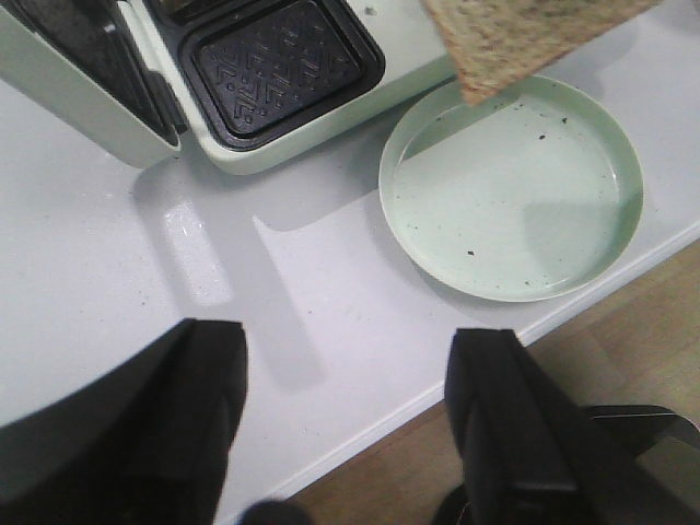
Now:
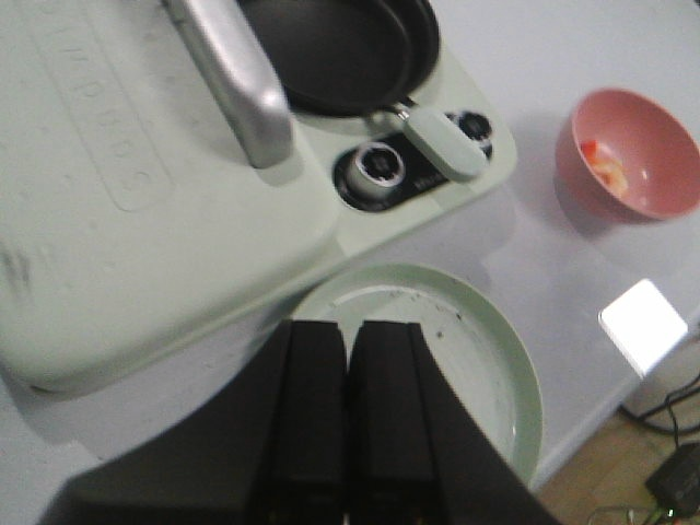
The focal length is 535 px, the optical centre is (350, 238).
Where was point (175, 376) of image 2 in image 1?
[318, 175]
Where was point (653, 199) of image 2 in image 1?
out of view
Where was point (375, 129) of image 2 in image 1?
out of view
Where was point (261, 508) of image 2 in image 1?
on the gripper
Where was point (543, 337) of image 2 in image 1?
[661, 134]
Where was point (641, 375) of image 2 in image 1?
out of view
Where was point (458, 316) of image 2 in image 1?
[564, 120]
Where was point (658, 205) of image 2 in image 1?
out of view
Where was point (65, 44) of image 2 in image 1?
out of view
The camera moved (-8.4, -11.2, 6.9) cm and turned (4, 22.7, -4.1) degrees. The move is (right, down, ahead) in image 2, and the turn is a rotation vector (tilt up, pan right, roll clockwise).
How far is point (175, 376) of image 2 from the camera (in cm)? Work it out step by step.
In image 1: (318, 175)
Lens distortion: small
Without the rotation = (318, 175) rotated by (-4, -22.7, 4.1) degrees = (93, 198)
Disparity in y = 198 - 376 = -178 px
Pixels from centre = 198 - 238 = -40 px
Depth = (focal length × move down - pixels from centre × move ahead) / disparity = (535 × (-11.2) - (-40) × 6.9) / (-178) = (-5992 - (-276)) / (-178) = -5716 / (-178) = 32.1 cm
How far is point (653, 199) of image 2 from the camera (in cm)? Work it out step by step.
In image 1: out of view, so can't triangulate
Depth by eye ≈ 48.2 cm
